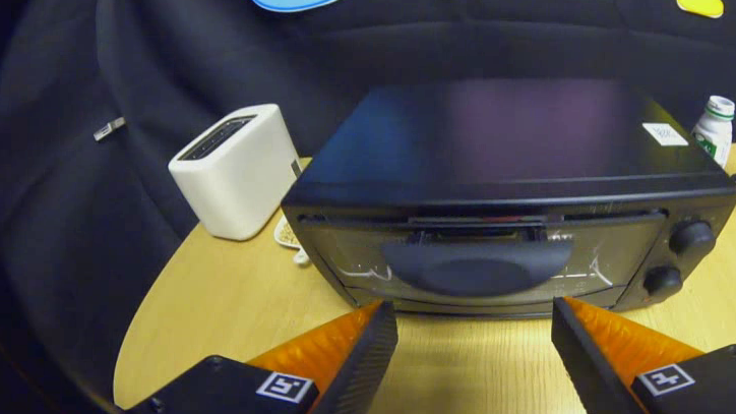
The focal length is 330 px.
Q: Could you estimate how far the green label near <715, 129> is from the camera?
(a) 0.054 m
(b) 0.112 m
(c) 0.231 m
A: (c)
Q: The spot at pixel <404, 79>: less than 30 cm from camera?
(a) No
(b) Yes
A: (a)
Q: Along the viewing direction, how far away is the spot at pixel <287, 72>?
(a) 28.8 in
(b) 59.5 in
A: (a)
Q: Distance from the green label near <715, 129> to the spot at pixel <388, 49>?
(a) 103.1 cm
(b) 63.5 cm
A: (b)
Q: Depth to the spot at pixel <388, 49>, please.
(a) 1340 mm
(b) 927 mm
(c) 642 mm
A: (c)
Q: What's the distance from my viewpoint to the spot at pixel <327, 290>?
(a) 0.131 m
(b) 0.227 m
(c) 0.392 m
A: (c)
